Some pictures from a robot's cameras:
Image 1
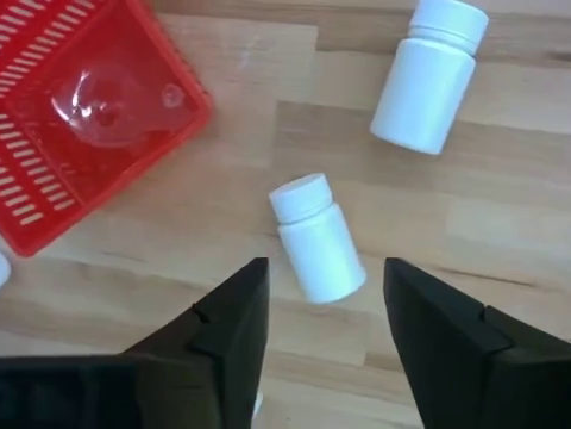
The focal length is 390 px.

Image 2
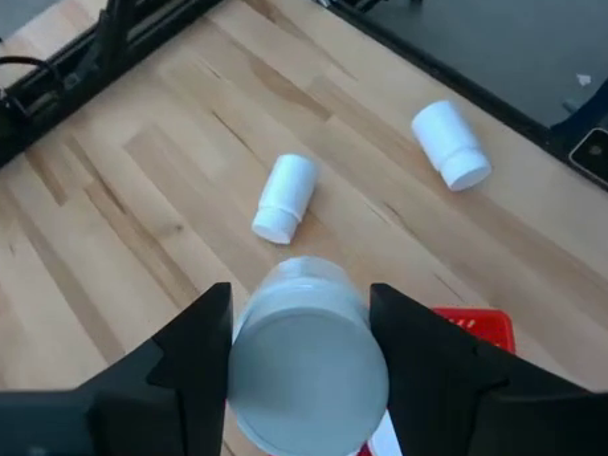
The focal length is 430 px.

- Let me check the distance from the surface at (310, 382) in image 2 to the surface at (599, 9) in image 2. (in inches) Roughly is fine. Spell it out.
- Seventy inches
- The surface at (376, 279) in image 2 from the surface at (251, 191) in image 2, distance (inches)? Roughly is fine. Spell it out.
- Five inches
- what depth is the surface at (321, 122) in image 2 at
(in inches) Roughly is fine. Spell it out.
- Seventeen inches
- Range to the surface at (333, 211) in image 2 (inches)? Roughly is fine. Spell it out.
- Fifteen inches
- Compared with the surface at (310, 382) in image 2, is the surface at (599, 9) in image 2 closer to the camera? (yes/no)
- No
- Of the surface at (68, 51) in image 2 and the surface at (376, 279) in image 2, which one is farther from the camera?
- The surface at (68, 51) in image 2
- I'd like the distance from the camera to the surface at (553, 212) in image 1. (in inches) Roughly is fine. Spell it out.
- Nine inches
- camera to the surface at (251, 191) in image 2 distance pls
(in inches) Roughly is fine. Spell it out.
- Sixteen inches
